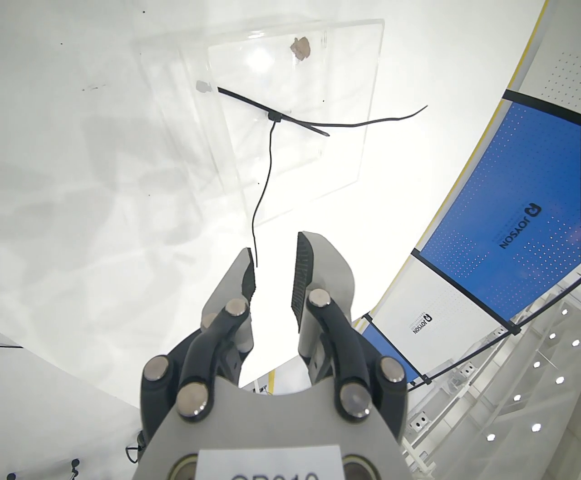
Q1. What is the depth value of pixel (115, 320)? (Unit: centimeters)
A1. 18.9 centimeters.

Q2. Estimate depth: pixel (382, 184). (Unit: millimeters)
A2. 283 millimeters.

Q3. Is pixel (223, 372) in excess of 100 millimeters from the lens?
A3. No.

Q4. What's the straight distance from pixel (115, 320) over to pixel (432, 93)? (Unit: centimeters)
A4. 37.7 centimeters.

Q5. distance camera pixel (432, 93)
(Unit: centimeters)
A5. 22.3 centimeters.

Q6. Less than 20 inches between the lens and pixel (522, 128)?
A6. No.

